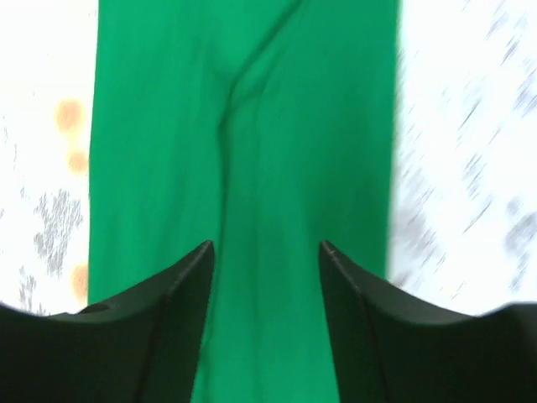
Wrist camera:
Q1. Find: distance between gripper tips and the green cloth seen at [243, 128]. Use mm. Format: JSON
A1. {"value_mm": 121}

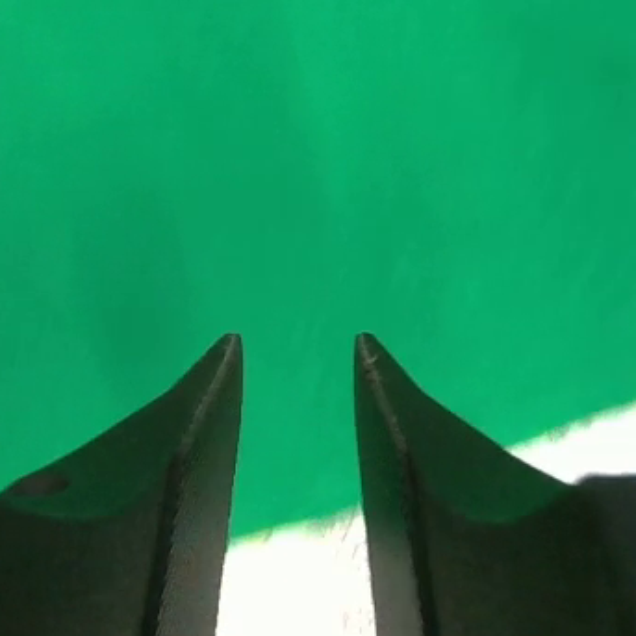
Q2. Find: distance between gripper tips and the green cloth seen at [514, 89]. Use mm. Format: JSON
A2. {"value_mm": 137}

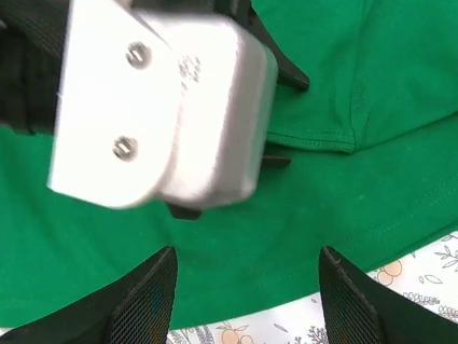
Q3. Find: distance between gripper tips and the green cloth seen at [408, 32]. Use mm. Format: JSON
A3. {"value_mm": 174}

